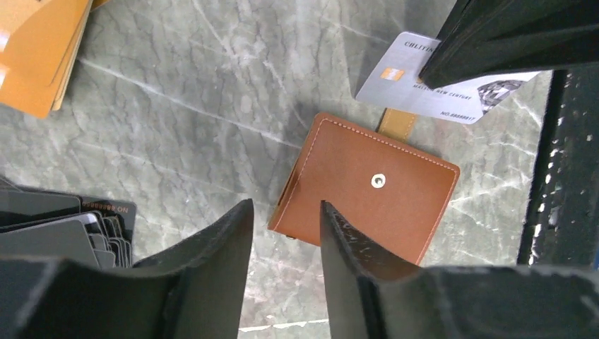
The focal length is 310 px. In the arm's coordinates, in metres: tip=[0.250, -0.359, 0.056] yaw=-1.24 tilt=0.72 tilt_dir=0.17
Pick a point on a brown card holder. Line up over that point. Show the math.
Brown card holder: pixel (392, 203)
Spot straight below the gripper: (281, 190)
Offset right in the image ≈ 0.069 m
Offset up in the image ≈ -0.009 m
Image right, in the arm's axes = (cos(yaw), sin(yaw)) = (cos(-1.24), sin(-1.24)) = (0.325, -0.946)
Image up, in the arm's axes = (-sin(yaw), cos(yaw)) = (0.946, 0.325)
Move = offset right × image right + offset up × image up = 0.069 × (0.325, -0.946) + (-0.009) × (0.946, 0.325) = (0.014, -0.068) m
New position = tip + move = (0.250, -0.359) + (0.014, -0.068) = (0.264, -0.427) m
Distance to move = √(0.014² + (-0.068)²) = 0.069 m
Already lined up (within 0.02 m)? 0.069 ≥ 0.02, so no
